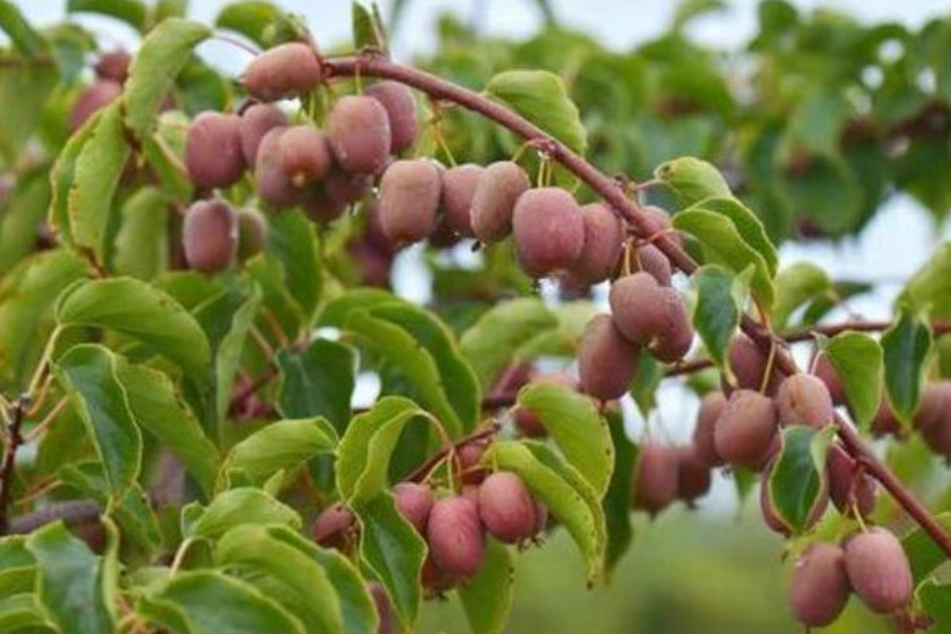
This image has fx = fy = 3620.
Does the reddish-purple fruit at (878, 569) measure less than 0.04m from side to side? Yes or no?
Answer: Yes.
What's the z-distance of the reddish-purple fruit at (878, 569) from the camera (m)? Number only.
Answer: 1.19
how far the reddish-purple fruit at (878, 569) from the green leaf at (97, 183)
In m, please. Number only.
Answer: 0.33
